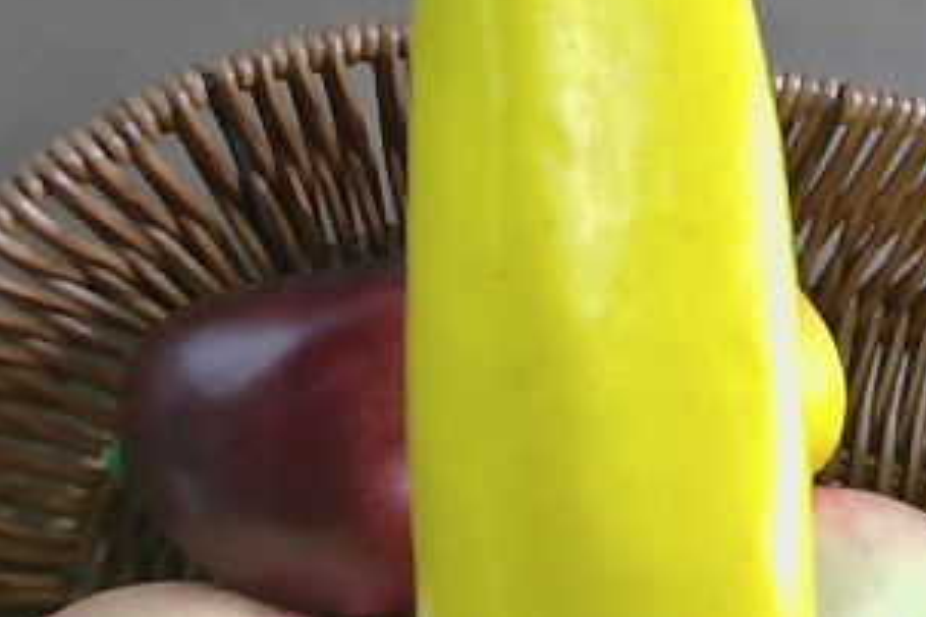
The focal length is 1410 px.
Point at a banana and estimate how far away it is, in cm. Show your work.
Position in the image: (615, 572)
Edges: (408, 346), (796, 323)
Span in the image = sqrt((796 - 408)**2 + (346 - 323)**2) = 389 px
Actual span ~ 3.3 cm
Distance from the camera = focal length * actual span / span in the image = 1410 * 3.3 / 389 = 12.0 cm
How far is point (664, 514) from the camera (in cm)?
11.3
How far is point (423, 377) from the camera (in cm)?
12.4
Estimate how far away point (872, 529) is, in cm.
22.7
